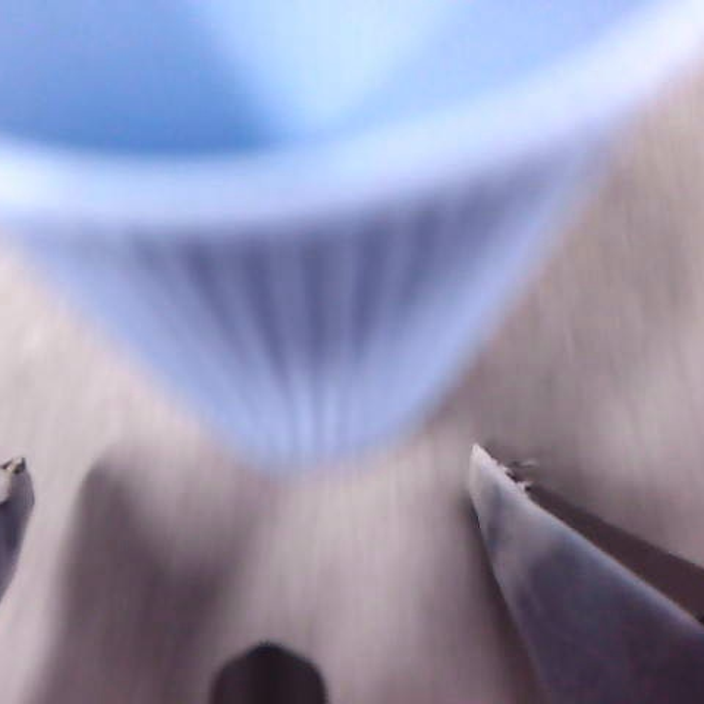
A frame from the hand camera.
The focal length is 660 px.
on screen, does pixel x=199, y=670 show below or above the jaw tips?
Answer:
Below.
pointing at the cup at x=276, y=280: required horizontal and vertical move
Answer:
Right: 0.002 meters, up: 0.058 meters.
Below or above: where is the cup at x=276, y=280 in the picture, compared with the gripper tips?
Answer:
Above.
